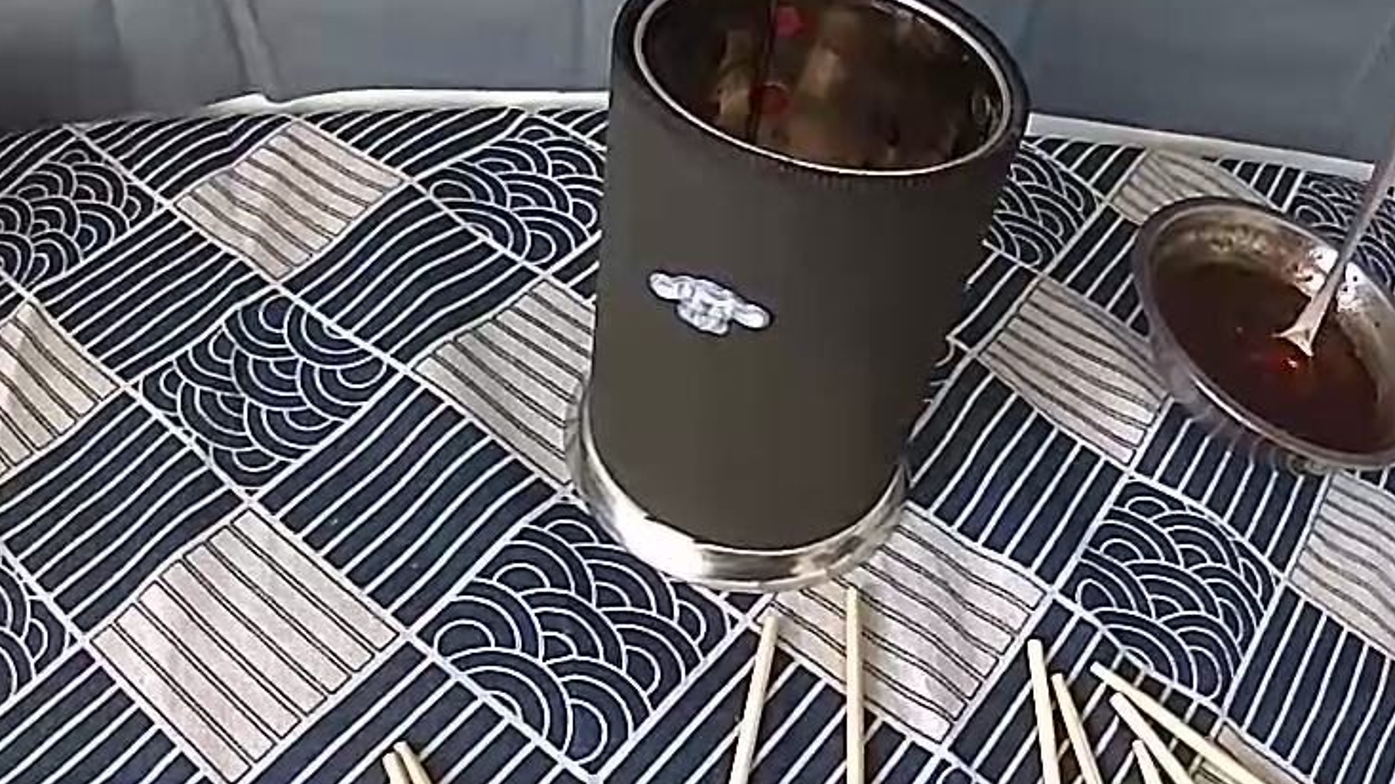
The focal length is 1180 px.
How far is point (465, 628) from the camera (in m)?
0.358
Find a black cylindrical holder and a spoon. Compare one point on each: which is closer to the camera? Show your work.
Black cylindrical holder: pixel (788, 305), depth ~ 27.8 cm
Spoon: pixel (1359, 229), depth ~ 43.6 cm
Compare the depths: 27.8 < 43.6
Closer: black cylindrical holder
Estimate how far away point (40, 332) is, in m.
0.415
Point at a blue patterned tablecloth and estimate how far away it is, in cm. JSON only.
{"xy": [246, 609], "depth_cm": 35.6}
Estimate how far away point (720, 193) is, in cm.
26.0
